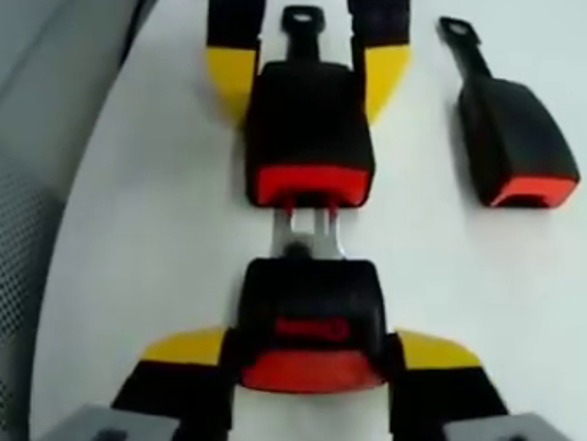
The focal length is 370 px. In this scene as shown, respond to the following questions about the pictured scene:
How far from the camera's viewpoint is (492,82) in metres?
0.167

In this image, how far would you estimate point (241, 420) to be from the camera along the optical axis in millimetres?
122

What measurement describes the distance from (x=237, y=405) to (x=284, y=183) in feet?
0.285

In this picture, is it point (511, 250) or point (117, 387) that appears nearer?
point (117, 387)

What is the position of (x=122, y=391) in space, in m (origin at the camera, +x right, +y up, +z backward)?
(-0.039, -0.040, -0.072)

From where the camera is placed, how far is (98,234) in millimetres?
150

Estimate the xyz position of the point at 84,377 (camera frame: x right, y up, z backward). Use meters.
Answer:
(-0.084, -0.067, -0.124)

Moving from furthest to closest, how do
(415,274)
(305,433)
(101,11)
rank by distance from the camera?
(101,11) > (415,274) > (305,433)

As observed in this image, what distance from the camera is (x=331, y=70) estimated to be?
16.2cm

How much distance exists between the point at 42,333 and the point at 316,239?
127 mm

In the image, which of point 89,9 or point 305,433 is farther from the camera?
point 89,9

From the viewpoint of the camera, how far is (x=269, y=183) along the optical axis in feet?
0.465

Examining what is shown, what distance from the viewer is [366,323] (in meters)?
0.111

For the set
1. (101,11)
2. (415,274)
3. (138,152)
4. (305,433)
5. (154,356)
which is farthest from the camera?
(101,11)

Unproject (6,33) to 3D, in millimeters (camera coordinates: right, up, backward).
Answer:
(-150, 90, -129)

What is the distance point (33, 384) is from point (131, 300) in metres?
0.064

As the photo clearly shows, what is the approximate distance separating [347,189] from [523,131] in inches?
3.58

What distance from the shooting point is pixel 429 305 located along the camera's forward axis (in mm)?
142

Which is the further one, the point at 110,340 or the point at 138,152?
the point at 138,152

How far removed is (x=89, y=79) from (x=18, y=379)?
0.604 ft

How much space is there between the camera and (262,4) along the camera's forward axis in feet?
0.405

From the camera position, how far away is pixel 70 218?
0.501 ft

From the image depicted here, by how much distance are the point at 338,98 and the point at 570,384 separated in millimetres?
174
